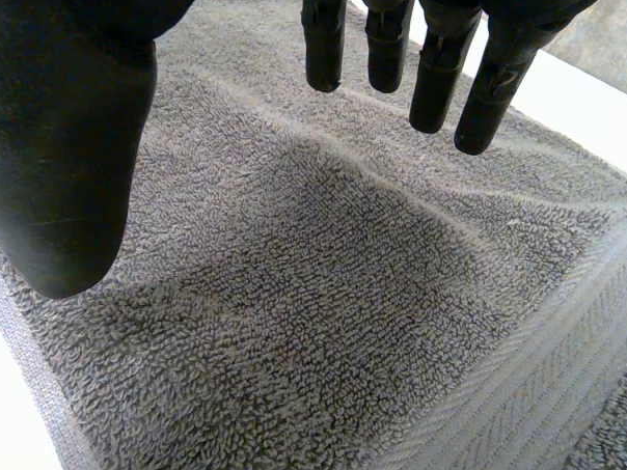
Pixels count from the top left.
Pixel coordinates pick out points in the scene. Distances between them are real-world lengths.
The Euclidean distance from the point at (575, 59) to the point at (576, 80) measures 90 mm.
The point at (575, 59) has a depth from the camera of 642 mm.
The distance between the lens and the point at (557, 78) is 559 mm.
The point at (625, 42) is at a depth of 594 mm.
